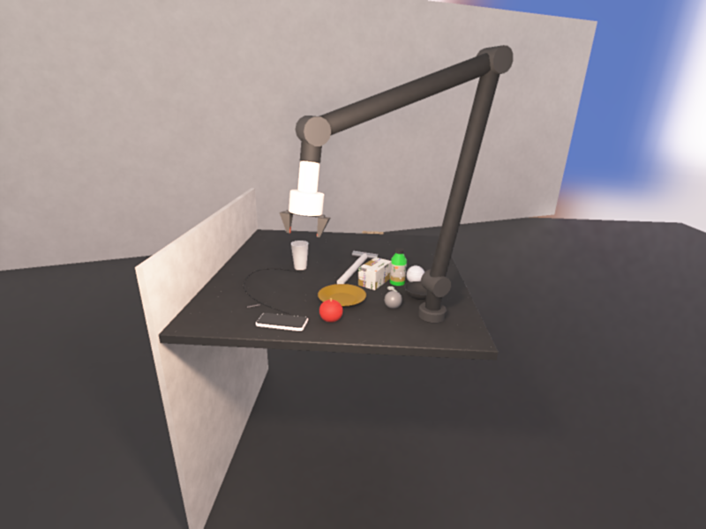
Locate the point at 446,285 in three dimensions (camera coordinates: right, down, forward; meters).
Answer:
(0.278, 0.061, 1.167)

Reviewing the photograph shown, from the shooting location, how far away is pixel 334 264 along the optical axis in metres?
1.622

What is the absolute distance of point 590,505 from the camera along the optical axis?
161.0 cm

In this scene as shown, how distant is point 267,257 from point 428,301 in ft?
2.517

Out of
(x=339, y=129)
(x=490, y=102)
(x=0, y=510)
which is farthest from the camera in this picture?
(x=0, y=510)

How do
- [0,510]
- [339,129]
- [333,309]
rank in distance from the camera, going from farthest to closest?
[0,510] → [333,309] → [339,129]

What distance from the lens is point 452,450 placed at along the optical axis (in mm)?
1849

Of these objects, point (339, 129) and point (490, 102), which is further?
point (490, 102)

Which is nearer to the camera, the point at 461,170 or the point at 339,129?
the point at 339,129

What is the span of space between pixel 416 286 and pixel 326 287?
0.319 m

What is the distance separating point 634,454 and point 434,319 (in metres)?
1.454

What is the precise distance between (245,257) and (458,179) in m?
0.974

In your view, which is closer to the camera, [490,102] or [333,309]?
[490,102]

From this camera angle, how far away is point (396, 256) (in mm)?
1415

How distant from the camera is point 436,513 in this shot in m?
1.565

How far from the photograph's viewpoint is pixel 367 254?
5.464ft

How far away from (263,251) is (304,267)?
0.905 ft

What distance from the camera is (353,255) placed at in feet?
5.522

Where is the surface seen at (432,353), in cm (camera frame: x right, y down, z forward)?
(22.0, 24.4, 108.5)

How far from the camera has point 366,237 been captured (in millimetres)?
1946

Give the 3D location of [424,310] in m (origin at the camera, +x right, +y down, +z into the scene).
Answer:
(0.219, 0.141, 1.201)

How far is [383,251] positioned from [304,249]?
0.404 m

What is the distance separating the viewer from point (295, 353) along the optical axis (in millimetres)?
2538
